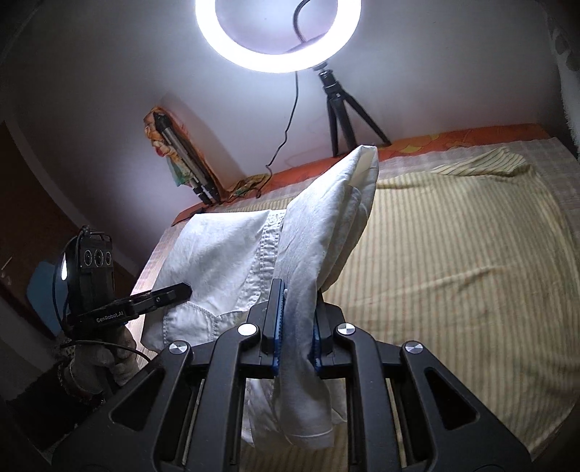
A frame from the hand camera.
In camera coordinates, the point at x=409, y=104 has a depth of 35.6 centimetres.
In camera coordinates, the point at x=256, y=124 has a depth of 47.2 centimetres.
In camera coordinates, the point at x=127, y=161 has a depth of 64.3 centimetres.
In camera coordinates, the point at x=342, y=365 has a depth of 6.4 centimetres.
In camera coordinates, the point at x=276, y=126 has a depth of 46.5 centimetres.
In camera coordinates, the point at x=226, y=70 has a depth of 37.8 centimetres.
